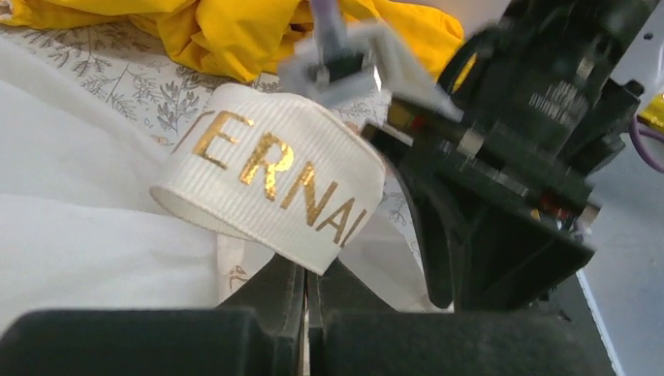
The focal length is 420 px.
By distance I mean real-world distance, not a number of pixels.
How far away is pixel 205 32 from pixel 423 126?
264 mm

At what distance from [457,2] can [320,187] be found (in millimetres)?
609

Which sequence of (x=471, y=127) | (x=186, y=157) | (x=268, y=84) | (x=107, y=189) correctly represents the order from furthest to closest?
1. (x=268, y=84)
2. (x=107, y=189)
3. (x=471, y=127)
4. (x=186, y=157)

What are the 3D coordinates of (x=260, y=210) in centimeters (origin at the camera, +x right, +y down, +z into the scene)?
(-1.3, 0.4, 7.2)

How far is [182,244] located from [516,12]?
0.657 feet

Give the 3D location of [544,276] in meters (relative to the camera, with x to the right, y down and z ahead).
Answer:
(0.100, 0.042, 0.201)

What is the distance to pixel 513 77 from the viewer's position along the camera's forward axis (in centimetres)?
18.3

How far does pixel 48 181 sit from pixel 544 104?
0.27 meters

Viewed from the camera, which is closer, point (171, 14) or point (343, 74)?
point (343, 74)

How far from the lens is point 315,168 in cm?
7.9

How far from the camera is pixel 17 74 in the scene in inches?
10.29

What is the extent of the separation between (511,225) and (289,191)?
0.15 m

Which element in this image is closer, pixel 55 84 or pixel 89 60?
pixel 55 84

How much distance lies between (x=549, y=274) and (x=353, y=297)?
0.15 meters

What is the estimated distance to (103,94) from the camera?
0.35 meters

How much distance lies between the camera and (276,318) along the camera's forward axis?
71mm

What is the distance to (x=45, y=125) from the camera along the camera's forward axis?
254 millimetres

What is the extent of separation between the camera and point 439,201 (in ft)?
0.58

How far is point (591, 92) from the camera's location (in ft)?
0.61

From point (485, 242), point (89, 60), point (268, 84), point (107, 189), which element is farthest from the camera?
point (268, 84)

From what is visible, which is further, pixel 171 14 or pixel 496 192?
pixel 171 14

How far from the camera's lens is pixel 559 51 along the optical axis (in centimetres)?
17.8

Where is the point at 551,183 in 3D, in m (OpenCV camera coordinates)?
(0.093, -0.002, 0.180)
